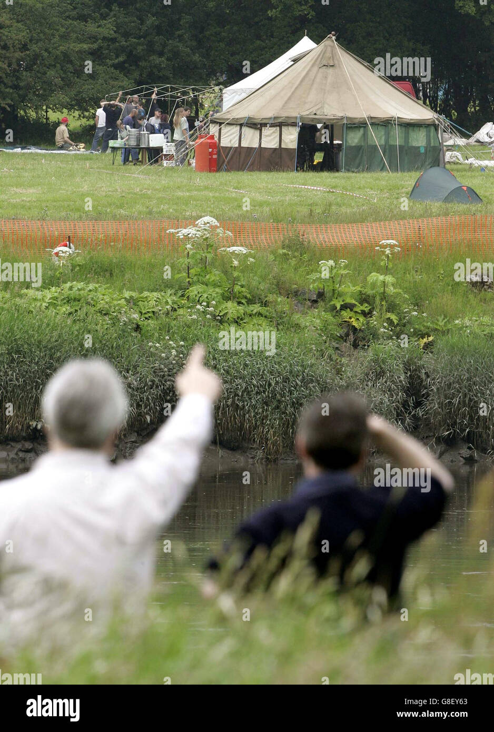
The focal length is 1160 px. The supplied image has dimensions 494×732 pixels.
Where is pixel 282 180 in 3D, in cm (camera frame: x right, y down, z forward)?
(87, -454, 2838)

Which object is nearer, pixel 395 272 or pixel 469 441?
pixel 469 441

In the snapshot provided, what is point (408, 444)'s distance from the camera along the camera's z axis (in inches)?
169

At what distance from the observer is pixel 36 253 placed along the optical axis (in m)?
19.0

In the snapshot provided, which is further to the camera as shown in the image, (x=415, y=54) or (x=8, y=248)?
(x=415, y=54)

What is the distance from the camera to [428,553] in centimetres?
1055

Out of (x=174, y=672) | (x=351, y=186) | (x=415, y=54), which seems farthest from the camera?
(x=415, y=54)

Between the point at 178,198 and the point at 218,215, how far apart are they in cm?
227

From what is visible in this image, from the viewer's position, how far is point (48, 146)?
4762 centimetres

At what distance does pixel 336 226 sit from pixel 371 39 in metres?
41.7

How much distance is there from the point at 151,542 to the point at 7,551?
46 centimetres

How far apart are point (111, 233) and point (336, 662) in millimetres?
17112

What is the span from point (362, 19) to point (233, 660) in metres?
60.6

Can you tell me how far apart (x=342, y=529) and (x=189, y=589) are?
280 centimetres

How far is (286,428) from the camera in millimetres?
16188

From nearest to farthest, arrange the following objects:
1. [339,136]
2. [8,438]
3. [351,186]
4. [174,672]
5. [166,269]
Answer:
[174,672]
[8,438]
[166,269]
[351,186]
[339,136]

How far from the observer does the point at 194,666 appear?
3.69 m

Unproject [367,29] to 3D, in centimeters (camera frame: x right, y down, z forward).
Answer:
(627, -1755, 6031)

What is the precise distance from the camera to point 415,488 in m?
4.17

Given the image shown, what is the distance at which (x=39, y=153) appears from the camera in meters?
36.1

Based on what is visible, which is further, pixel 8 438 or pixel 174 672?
pixel 8 438

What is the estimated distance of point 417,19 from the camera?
6431 centimetres

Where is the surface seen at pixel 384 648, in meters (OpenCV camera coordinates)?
(0.46, 0.95, 3.92)
